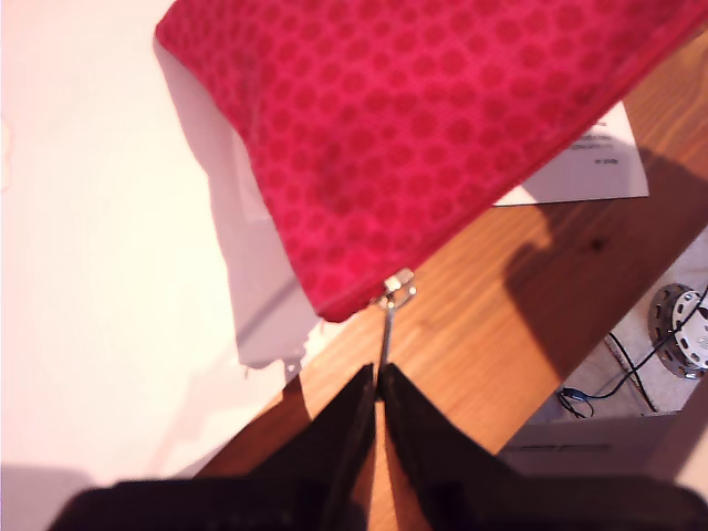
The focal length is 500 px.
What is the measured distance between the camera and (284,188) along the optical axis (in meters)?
0.14

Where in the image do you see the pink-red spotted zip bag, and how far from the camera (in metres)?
(443, 134), 0.125 metres

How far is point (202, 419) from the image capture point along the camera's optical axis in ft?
0.56

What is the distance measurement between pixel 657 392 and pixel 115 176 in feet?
5.15

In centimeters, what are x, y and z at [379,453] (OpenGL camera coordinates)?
(0.7, -6.9, -19.1)

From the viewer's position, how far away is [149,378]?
16.8 cm

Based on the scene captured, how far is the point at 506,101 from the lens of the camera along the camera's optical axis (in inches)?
4.69

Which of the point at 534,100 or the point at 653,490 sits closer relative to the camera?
the point at 653,490

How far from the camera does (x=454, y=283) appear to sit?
0.22 meters

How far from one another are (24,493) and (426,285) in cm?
15.6

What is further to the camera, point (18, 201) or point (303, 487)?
point (18, 201)

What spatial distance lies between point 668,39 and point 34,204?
186 mm

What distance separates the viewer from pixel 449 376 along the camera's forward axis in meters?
0.21

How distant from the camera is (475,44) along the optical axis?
0.397 ft

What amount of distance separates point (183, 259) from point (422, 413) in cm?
11.5

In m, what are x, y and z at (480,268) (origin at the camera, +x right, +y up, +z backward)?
(0.054, 0.002, -0.225)

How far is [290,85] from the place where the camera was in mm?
139

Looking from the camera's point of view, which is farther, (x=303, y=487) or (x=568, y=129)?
(x=568, y=129)
